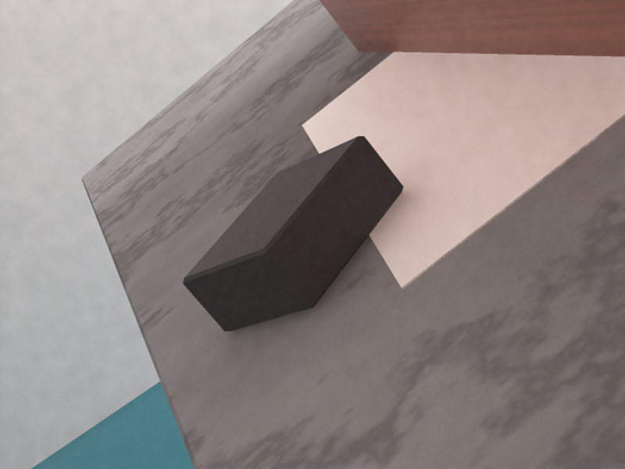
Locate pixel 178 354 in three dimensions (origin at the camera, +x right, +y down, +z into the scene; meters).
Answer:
(-0.048, 0.043, 0.417)

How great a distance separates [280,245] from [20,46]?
313.5 centimetres

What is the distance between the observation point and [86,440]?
3740 mm

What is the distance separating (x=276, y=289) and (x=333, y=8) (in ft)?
0.984

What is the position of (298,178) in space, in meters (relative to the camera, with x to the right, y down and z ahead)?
(-0.005, -0.019, 0.396)

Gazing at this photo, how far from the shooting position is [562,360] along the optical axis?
238 millimetres

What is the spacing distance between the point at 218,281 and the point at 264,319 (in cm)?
1.9

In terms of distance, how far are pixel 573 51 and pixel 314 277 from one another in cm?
11.7

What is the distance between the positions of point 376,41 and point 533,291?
1.142ft

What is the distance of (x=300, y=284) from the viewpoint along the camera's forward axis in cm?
35.8

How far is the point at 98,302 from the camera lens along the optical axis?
3.634m

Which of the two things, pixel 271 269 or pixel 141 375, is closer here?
pixel 271 269

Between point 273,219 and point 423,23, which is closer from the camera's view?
point 273,219

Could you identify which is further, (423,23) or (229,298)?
(423,23)

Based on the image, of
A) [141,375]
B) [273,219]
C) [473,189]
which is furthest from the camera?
[141,375]

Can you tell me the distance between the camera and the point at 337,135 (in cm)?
52.2

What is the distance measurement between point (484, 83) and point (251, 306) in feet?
0.424

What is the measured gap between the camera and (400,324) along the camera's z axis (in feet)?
1.011

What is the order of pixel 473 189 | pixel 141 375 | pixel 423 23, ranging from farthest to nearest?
pixel 141 375 > pixel 423 23 > pixel 473 189

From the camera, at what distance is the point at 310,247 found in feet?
1.195

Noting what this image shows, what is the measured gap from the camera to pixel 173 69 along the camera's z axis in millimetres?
3329

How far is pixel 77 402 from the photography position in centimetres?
378.0

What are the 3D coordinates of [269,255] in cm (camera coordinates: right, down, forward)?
(-1.3, 0.6, 35.4)
